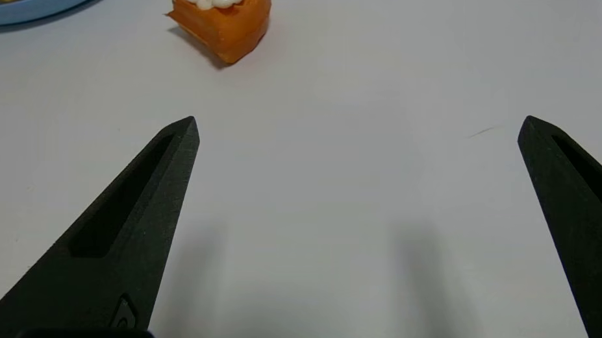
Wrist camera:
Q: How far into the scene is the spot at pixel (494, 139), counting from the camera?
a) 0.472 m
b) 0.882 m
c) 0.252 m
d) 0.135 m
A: c) 0.252 m
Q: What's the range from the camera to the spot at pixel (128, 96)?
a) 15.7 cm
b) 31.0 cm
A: b) 31.0 cm
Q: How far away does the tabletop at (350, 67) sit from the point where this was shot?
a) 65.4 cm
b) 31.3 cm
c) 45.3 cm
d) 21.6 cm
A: b) 31.3 cm
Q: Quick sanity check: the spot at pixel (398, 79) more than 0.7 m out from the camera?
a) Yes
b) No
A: b) No
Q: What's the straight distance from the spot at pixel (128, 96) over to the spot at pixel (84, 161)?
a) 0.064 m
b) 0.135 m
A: a) 0.064 m
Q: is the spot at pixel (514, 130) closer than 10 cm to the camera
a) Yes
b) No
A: b) No
